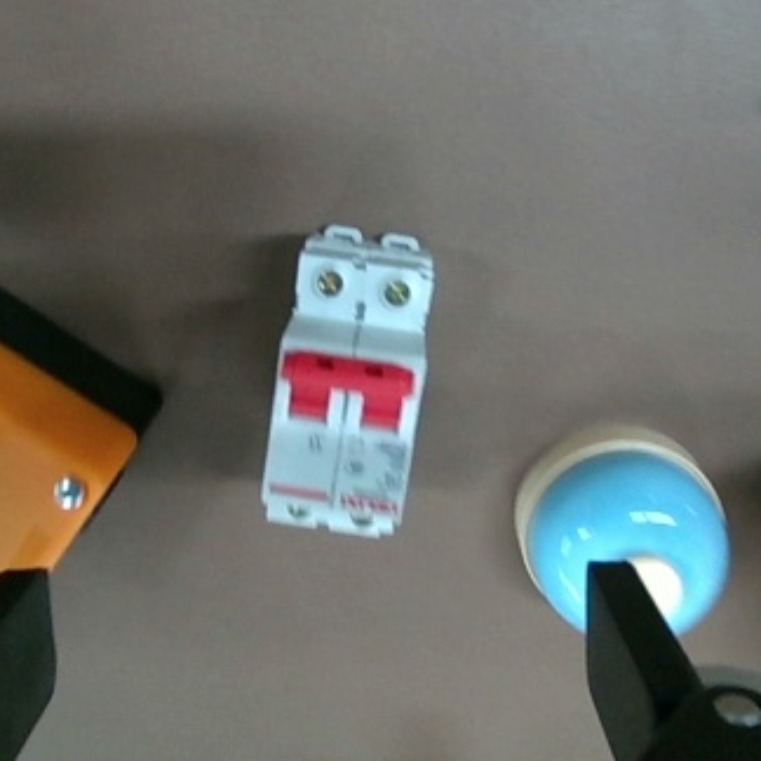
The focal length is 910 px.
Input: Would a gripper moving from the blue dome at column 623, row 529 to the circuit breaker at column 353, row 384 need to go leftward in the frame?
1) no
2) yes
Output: 2
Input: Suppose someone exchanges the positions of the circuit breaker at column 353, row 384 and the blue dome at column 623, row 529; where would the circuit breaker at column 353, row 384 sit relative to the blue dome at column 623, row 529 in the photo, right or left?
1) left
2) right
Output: 2
